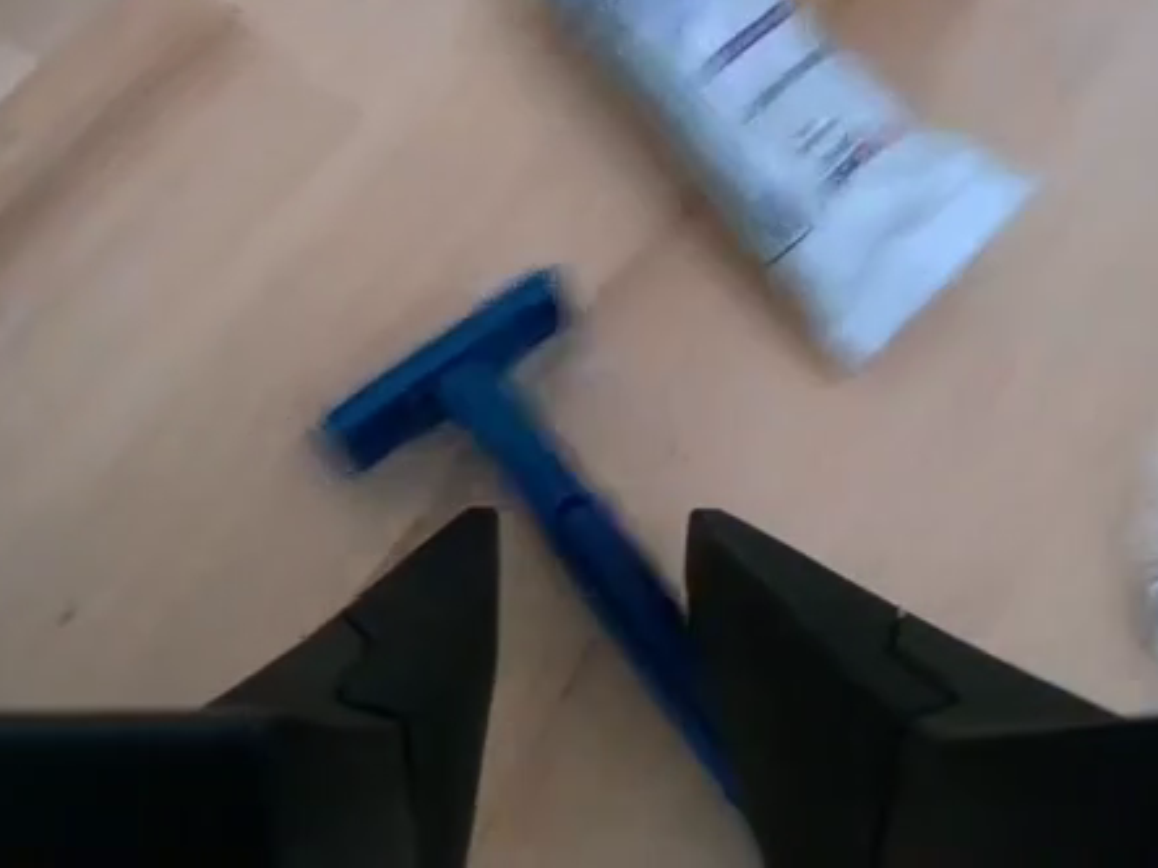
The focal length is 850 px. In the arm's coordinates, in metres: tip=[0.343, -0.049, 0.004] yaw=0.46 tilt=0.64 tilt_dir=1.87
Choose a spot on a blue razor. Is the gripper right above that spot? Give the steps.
Blue razor: at (528, 462)
Where the gripper would land: (590, 558)
Gap right in the image ≈ -0.009 m
Gap up in the image ≈ 0.013 m
Image right, in the arm's axes = (cos(yaw), sin(yaw)) = (cos(0.46), sin(0.46)) = (0.896, 0.444)
Image up, in the arm's axes = (-sin(yaw), cos(yaw)) = (-0.444, 0.896)
Move = gap right · image right + gap up · image up = -0.009 · (0.896, 0.444) + 0.013 · (-0.444, 0.896) = (-0.014, 0.008) m
Target = tip + move = (0.343, -0.049) + (-0.014, 0.008) = (0.329, -0.041) m
Length of the move = √((-0.014)² + 0.008²) = 0.016 m
Lined up (within 0.02 m)? 0.016 < 0.02, so yes
